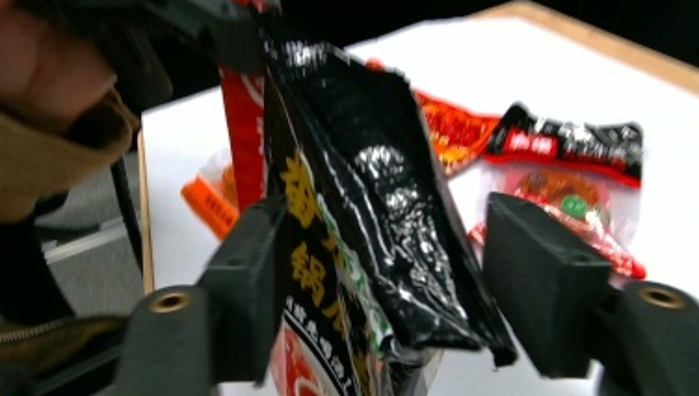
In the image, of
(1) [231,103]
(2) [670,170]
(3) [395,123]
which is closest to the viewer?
(3) [395,123]

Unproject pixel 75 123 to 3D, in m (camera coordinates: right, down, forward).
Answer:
(-0.165, -0.045, 0.243)

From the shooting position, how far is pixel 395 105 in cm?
10.1

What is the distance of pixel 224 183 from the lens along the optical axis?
1.175 ft

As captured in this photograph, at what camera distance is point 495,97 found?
41.8 cm

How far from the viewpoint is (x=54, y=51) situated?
0.190 m

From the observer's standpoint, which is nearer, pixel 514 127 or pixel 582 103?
pixel 514 127

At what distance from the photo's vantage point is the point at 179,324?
2.36 inches

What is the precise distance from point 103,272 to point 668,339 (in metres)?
1.410

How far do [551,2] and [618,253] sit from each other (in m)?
1.400

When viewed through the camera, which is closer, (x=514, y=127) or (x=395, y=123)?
(x=395, y=123)

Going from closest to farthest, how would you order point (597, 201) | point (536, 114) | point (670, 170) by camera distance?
1. point (597, 201)
2. point (670, 170)
3. point (536, 114)

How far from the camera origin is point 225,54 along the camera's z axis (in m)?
0.127

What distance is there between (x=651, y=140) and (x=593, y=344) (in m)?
0.352

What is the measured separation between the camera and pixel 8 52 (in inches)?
6.94

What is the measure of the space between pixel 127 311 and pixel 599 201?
118.5cm

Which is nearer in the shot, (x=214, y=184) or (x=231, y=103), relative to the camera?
(x=231, y=103)

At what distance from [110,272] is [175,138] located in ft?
3.187

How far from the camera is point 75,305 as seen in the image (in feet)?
3.740

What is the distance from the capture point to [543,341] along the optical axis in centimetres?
7.7

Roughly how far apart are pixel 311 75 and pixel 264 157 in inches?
1.40

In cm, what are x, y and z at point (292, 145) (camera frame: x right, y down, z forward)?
(-1.5, -1.4, 10.9)

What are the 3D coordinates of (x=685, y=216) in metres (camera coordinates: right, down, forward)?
(0.238, 0.013, 0.283)
